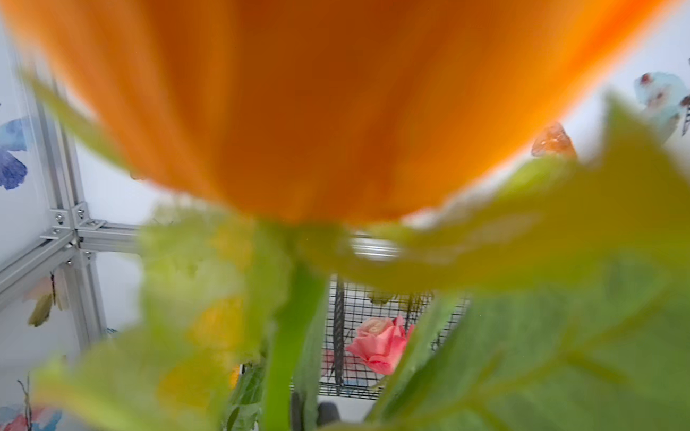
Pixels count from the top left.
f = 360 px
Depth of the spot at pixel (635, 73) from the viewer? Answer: roughly 0.486 metres
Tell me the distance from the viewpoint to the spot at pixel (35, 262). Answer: roughly 0.403 metres
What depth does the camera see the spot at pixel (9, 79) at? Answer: roughly 0.389 metres
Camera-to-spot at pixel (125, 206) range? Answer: roughly 0.487 metres
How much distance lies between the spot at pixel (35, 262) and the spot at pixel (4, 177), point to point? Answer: roughly 0.106 metres
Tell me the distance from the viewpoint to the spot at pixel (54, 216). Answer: roughly 0.453 metres
